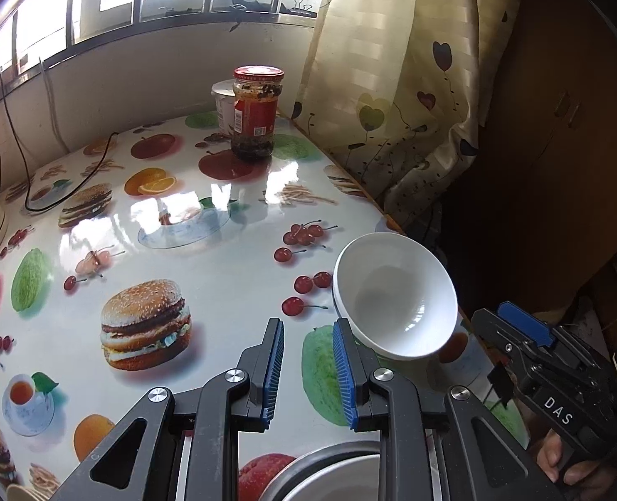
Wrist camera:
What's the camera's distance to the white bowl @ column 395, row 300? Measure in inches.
approximately 9.1 in
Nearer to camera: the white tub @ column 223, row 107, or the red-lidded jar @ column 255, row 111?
the red-lidded jar
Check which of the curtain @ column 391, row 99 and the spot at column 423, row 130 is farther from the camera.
the spot at column 423, row 130
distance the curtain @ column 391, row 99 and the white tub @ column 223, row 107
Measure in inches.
approximately 11.6 in
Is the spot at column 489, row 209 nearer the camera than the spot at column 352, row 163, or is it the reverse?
the spot at column 352, row 163
